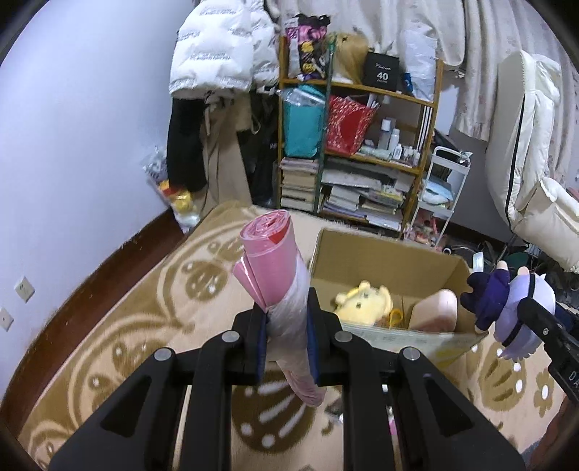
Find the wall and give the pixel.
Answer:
(72, 145)

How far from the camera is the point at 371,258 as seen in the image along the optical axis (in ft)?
1.050

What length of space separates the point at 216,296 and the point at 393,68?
3.374 feet

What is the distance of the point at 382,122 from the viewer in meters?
0.874

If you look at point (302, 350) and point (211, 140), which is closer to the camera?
point (302, 350)

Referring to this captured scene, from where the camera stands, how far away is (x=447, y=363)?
22.2 centimetres

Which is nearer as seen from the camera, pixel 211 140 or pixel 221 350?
pixel 221 350

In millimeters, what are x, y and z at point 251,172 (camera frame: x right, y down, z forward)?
(-185, -340, 1153)

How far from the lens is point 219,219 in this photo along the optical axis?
1.837ft

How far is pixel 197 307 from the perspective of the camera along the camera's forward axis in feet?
1.096

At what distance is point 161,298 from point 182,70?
2.243 feet

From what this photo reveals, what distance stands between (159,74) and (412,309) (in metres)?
1.366

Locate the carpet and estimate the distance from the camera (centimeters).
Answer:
(127, 344), 26.5 centimeters

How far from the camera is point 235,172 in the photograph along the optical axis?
104.5 centimetres

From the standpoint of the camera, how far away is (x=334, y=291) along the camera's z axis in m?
0.356

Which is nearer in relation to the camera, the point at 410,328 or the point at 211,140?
the point at 410,328

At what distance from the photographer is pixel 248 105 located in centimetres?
92.3

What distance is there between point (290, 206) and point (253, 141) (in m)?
0.402

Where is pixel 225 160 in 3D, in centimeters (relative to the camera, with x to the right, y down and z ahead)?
(-29.1, -36.7, 100.9)
